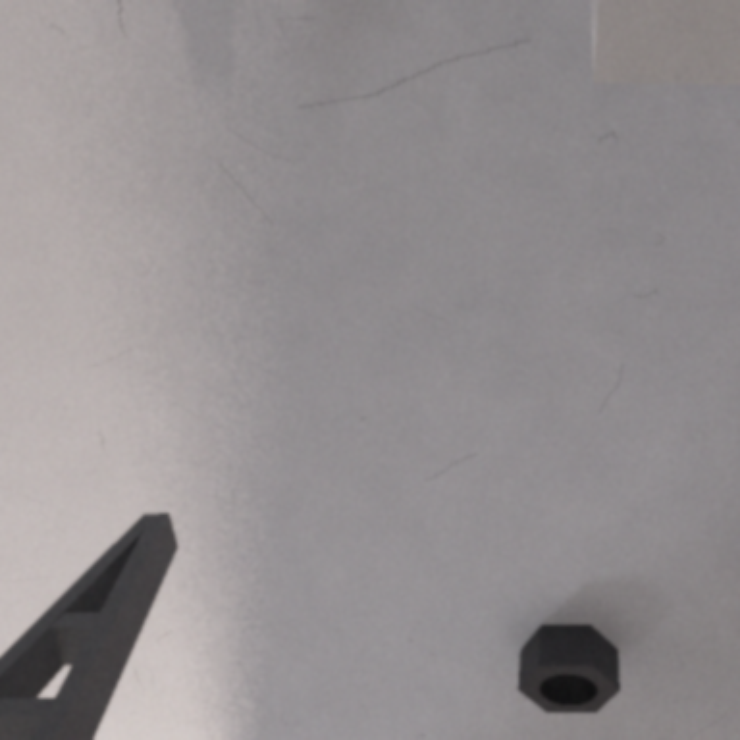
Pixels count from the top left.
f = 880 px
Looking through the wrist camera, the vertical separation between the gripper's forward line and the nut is sixty millimetres down.
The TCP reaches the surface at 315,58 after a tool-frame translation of twenty-five millimetres left, sixty-three millimetres up and eighteen millimetres forward.
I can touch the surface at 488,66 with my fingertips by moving three millimetres left, sixty-two millimetres up and seventeen millimetres forward.
